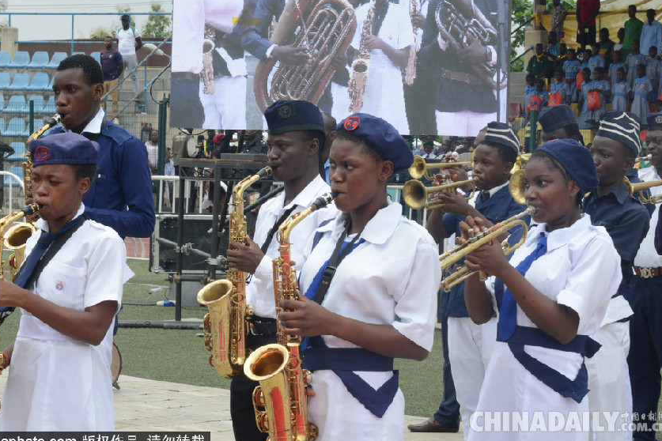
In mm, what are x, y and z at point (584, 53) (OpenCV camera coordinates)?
(6099, -4019, 20351)

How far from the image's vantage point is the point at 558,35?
875 inches

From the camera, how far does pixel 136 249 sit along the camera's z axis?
56.8 feet

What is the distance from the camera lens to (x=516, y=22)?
159ft

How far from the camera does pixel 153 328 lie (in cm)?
1015

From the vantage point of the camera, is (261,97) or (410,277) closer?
(410,277)

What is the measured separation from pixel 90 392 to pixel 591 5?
20.4 m

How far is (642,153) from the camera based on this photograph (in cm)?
1162

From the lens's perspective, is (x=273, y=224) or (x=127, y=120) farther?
(x=127, y=120)

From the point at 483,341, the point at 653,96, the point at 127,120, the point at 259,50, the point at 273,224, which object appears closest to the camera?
the point at 273,224

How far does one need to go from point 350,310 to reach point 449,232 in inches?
113

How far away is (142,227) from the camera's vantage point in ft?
14.7

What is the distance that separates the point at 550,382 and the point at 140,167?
2.36 m

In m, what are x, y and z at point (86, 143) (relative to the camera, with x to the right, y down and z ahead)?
(-1.05, -0.33, 3.66)

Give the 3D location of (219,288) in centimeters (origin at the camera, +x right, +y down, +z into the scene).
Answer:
(-57, 34, 433)

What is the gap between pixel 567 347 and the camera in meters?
3.61

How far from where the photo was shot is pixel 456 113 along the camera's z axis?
48.5 ft

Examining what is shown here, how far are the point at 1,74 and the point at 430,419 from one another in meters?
28.3

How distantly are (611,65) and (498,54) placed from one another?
5.79 m

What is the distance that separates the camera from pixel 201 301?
4313 millimetres

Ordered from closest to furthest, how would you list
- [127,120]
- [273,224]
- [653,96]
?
[273,224] → [653,96] → [127,120]

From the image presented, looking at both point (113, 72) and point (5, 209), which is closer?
point (5, 209)

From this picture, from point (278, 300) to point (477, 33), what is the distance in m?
12.2
